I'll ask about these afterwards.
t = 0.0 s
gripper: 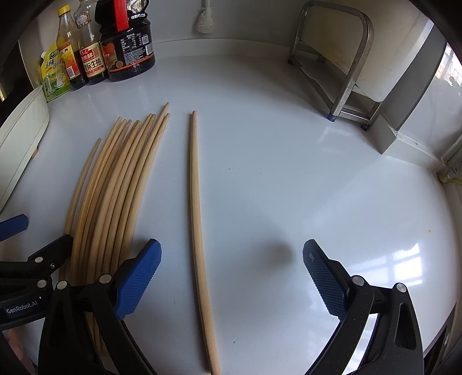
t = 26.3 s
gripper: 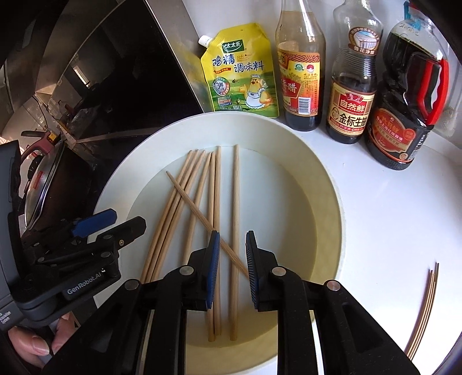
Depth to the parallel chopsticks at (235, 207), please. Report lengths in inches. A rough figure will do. approximately 8 inches
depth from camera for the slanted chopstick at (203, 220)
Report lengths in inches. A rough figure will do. approximately 8 inches
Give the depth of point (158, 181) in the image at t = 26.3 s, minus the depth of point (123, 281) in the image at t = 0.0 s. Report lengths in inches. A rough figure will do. 8 inches
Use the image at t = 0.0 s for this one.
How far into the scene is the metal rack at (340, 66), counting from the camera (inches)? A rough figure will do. approximately 6 inches
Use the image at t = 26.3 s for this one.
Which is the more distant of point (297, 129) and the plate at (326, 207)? point (297, 129)
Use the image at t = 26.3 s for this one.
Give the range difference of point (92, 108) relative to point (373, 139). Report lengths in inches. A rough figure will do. approximately 7 inches
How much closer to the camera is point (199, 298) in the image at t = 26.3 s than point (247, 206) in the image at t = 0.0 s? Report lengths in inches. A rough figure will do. 3 inches
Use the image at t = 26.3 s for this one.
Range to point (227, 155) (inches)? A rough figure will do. approximately 9 inches
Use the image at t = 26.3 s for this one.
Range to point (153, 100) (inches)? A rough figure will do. approximately 11 inches
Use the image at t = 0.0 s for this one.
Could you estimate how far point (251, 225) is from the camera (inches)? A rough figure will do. approximately 5 inches
